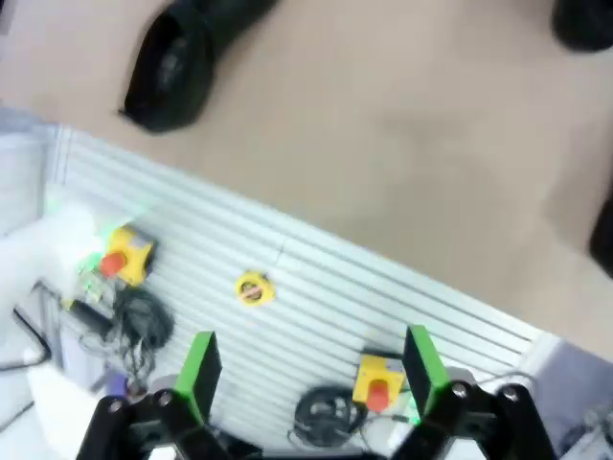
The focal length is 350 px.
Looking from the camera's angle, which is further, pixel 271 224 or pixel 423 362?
pixel 271 224

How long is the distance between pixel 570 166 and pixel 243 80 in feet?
1.226

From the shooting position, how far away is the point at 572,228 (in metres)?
0.323

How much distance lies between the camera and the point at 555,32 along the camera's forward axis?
259 millimetres

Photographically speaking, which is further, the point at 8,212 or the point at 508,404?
the point at 8,212

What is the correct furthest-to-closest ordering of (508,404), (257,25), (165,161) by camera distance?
(165,161)
(257,25)
(508,404)

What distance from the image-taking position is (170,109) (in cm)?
29.4

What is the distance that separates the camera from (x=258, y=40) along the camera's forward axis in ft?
1.067

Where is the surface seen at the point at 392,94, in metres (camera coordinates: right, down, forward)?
(0.086, -0.141, 0.322)

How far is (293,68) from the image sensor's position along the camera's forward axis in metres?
0.330

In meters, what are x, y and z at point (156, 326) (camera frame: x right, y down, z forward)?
(-0.299, 0.181, 0.638)

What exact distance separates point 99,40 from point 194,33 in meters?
0.226

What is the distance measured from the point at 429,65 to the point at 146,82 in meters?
0.281

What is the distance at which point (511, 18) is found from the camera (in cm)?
26.8

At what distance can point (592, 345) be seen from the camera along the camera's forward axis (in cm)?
35.7

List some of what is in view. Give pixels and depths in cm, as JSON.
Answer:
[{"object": "yellow disc", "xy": [253, 287], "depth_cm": 56.2}]

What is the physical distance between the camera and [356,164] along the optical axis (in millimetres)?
353

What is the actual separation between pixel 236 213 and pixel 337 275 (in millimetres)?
189
